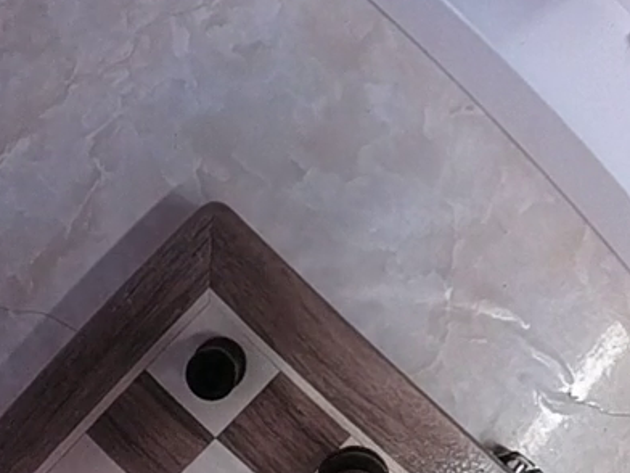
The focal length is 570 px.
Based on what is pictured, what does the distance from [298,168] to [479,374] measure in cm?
10.3

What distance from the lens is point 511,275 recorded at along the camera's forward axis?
0.21 meters

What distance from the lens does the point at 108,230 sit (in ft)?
0.66

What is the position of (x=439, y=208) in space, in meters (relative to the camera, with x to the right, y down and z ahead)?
(0.047, -0.011, 0.210)

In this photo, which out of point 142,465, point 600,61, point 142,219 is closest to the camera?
point 142,465

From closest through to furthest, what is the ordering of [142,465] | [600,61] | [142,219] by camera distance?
[142,465], [142,219], [600,61]

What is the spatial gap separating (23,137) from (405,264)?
6.15 inches

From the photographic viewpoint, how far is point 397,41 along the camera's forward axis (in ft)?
0.72

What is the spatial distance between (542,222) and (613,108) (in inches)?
2.57

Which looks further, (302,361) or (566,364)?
(566,364)

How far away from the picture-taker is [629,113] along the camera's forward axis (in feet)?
0.73

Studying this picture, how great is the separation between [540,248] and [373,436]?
0.327 ft

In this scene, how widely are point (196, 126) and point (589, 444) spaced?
20.0 cm

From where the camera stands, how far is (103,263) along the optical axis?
198 mm

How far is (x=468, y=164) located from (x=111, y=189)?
0.14 m

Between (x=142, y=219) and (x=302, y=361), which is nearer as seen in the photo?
(x=302, y=361)

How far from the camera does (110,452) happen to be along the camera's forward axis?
0.542 feet

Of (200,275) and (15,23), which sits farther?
(15,23)

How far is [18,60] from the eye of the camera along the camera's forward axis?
0.675 feet

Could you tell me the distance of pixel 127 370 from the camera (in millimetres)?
169

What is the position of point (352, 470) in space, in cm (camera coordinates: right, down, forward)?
(0.7, 4.9, 11.2)

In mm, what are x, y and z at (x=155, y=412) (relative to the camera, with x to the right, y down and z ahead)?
(-51, 55, 168)

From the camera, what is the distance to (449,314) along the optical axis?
0.20 metres
